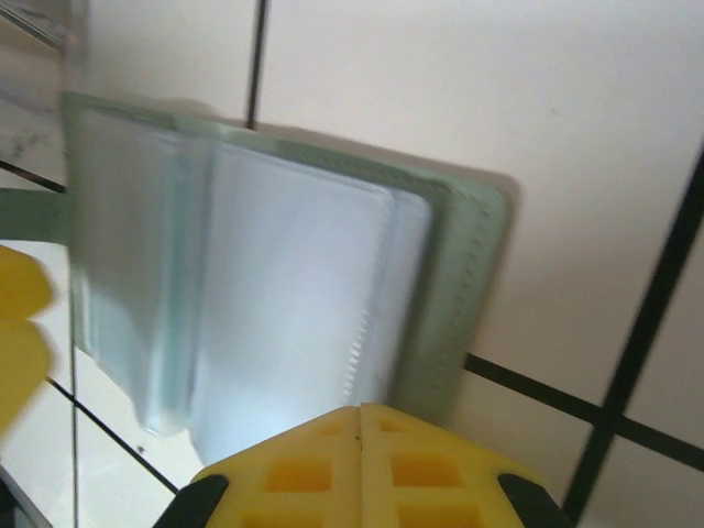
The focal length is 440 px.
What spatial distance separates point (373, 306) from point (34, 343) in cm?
7.8

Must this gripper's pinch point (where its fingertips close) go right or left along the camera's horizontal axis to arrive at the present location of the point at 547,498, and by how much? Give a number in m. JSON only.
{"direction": "right", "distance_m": 0.024}

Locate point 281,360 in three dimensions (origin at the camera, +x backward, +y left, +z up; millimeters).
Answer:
(-109, 18, -23)

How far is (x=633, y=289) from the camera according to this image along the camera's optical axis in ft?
0.243

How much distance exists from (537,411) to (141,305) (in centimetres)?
11.6

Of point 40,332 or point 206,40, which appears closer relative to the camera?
point 40,332

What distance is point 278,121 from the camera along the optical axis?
0.111 metres

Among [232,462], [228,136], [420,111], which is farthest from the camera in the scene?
[228,136]

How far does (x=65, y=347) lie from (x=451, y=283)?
19.3cm

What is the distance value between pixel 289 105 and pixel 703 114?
83mm

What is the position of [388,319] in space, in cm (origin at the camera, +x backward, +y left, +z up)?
(-9.3, -0.8, -1.1)

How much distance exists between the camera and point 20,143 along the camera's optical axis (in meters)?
0.195

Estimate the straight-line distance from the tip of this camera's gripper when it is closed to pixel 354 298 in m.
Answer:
0.028

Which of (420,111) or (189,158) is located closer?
(420,111)

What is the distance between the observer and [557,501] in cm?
8.7

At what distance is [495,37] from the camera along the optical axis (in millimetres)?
80

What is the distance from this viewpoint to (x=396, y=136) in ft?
0.308

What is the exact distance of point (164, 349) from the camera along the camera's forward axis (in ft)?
0.433

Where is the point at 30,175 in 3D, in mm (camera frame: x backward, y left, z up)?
(-194, 145, 42)

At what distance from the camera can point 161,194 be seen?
125mm

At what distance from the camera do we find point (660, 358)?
0.241 feet

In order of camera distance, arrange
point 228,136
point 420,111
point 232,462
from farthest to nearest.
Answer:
1. point 228,136
2. point 420,111
3. point 232,462

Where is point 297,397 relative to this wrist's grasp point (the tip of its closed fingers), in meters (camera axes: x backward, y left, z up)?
(-0.015, 0.016, 0.002)

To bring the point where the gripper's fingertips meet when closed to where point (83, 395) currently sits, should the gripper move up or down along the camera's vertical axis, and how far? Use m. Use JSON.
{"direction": "down", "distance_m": 0.024}

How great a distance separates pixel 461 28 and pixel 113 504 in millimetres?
234

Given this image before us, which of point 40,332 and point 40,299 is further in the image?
point 40,299

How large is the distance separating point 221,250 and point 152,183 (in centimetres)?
3.5
